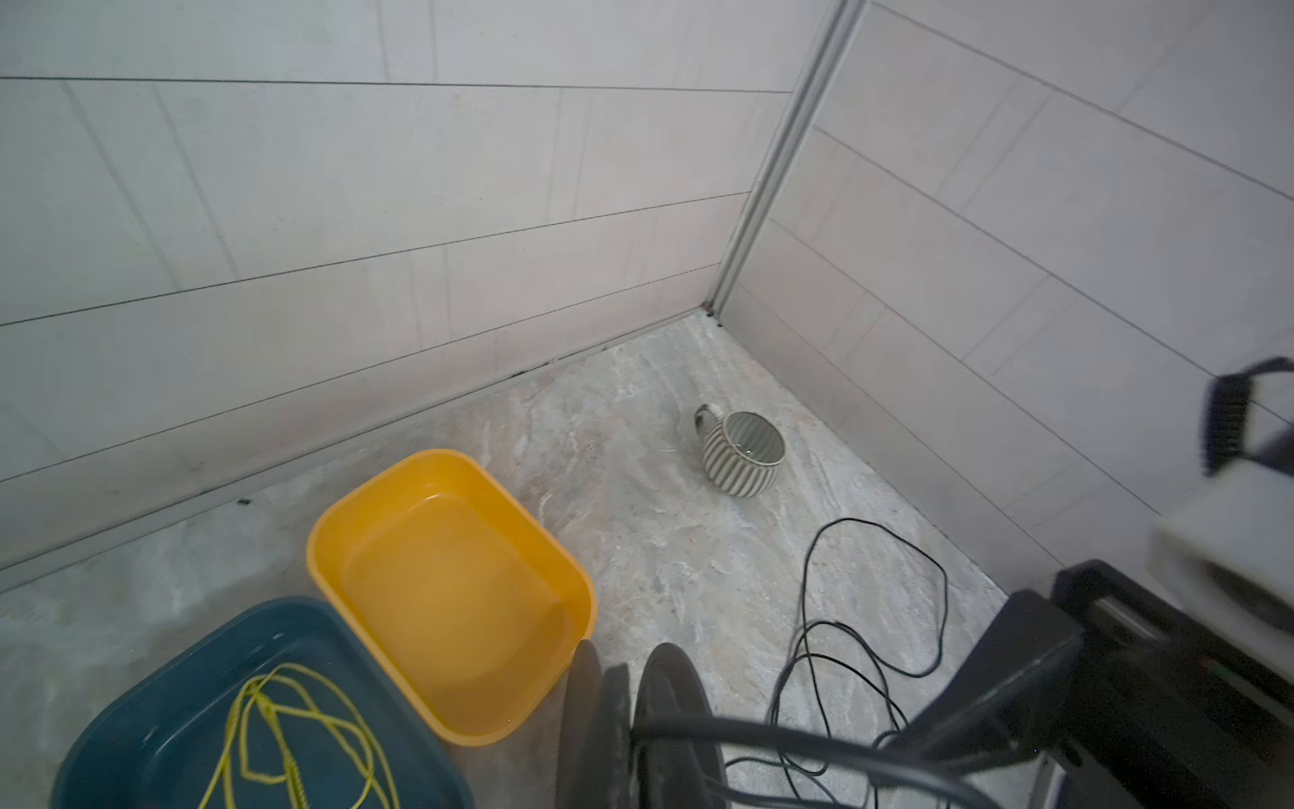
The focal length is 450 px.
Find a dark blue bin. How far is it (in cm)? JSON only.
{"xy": [141, 760], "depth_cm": 31.6}
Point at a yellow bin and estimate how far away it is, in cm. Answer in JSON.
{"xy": [447, 577], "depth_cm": 45.3}
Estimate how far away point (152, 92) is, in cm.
27.4
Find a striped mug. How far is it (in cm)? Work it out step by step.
Pixel: (738, 433)
Edges: (728, 493), (744, 412)
Apparent size = sqrt((744 - 728)^2 + (493 - 412)^2) = 83 px
Real size: about 10.4 cm
Distance from the camera = focal length * real size / apparent size = 450 * 10.4 / 83 = 56.4 cm
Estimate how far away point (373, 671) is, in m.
0.341
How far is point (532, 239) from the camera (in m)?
0.531
